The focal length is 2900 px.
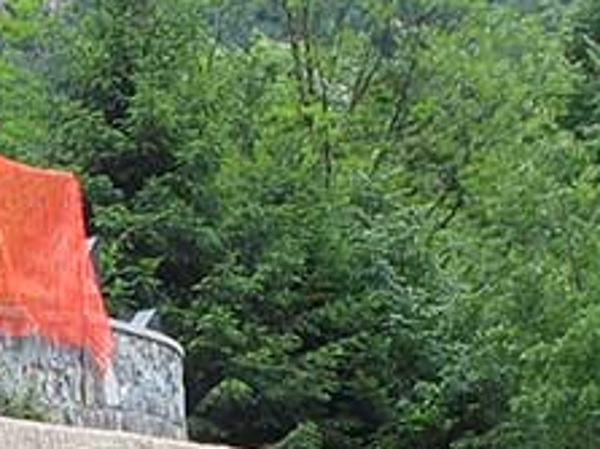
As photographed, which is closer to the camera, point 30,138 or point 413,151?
point 30,138

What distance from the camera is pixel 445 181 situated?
3672cm

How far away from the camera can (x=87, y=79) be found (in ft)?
86.7

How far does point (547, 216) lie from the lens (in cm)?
2836

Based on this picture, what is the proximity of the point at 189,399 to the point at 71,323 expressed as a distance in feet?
12.9

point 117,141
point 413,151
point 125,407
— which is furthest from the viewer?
point 413,151

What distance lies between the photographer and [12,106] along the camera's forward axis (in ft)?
113

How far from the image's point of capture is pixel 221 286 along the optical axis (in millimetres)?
24818

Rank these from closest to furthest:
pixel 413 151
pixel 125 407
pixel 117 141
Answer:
pixel 125 407 < pixel 117 141 < pixel 413 151

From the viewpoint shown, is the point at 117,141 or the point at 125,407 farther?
the point at 117,141

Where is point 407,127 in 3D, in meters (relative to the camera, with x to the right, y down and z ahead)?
(1.34, -1.22, 36.95)

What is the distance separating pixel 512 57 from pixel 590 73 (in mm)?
1573

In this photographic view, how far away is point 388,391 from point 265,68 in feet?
34.1

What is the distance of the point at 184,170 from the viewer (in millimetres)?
25851

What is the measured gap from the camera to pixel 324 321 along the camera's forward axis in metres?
25.1

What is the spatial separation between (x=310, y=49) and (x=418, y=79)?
4.67 feet

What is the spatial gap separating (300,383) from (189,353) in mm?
986

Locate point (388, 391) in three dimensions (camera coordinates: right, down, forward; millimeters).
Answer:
(746, 1420, 24945)

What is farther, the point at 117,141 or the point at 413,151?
the point at 413,151

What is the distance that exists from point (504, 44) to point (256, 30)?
3694mm

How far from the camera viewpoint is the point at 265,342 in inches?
965

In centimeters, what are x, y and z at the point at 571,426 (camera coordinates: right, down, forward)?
(203, 152, 2226)

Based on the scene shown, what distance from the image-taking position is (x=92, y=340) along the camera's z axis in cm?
2104
